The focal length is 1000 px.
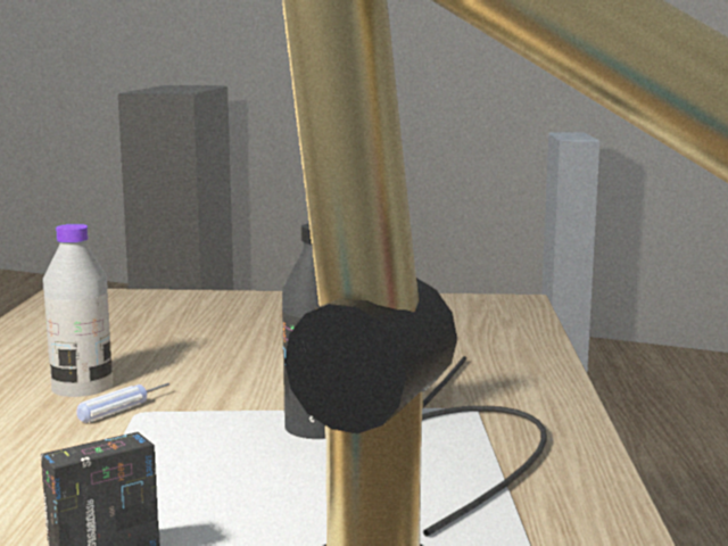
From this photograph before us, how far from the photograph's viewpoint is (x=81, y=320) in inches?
39.66

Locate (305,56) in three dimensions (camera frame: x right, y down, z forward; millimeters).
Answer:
(-31, -116, 534)

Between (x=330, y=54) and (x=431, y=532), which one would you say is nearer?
(x=330, y=54)

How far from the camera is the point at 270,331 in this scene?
4.110ft

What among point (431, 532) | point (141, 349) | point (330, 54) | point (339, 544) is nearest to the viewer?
point (330, 54)

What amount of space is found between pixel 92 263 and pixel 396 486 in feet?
1.783

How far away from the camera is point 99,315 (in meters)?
1.020

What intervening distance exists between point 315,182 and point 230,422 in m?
0.455

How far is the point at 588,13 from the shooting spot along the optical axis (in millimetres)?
464

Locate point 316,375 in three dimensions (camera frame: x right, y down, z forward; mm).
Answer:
(-26, 58, 558)

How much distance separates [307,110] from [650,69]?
0.184 metres

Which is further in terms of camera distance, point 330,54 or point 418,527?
point 418,527

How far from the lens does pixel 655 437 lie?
261.2 centimetres

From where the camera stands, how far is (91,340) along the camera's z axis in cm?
101.7

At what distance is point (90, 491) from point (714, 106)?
18.54 inches

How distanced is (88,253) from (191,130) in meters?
1.931

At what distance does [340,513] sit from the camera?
0.587m

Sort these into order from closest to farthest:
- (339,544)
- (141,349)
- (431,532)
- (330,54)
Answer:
1. (330,54)
2. (339,544)
3. (431,532)
4. (141,349)

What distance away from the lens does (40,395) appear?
102.9 cm

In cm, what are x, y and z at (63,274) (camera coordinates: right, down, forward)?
(-30.0, 0.2, 99.9)

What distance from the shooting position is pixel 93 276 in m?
1.010

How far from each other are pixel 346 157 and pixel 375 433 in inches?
6.21

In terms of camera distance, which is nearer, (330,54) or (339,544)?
(330,54)
